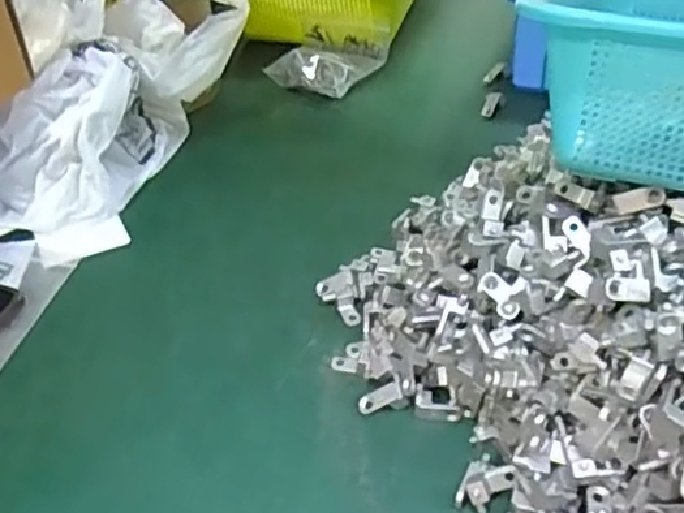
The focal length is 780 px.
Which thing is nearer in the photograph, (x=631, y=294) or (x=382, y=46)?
(x=631, y=294)

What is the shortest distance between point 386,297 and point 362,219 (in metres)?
0.098

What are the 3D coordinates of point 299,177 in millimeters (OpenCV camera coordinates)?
(-31, -56, 556)

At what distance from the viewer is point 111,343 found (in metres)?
0.438

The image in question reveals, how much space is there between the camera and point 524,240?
37.0 centimetres

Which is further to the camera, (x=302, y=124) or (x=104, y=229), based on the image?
(x=302, y=124)

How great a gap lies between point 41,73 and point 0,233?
10.5 cm

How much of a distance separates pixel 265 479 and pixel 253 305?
0.381 ft

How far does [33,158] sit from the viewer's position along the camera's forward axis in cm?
48.9

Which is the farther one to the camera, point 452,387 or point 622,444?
point 452,387

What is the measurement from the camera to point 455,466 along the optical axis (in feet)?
1.189

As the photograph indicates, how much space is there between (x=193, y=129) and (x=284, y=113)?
0.073 m

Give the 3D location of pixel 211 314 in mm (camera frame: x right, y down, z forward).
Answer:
(-75, 33, 452)

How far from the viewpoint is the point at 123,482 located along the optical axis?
37.6cm

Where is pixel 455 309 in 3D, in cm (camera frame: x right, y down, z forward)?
(5.6, 2.6, 38.6)

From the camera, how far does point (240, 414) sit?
1.315ft

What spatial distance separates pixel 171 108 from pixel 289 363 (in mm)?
253

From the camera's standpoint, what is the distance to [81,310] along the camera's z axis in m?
0.458

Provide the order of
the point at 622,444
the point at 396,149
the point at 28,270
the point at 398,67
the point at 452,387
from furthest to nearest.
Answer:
the point at 398,67 → the point at 396,149 → the point at 28,270 → the point at 452,387 → the point at 622,444

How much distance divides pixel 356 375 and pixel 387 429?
0.036 metres

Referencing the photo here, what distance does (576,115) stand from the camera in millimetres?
330

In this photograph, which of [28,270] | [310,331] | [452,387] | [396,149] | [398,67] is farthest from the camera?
[398,67]

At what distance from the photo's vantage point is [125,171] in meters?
0.534
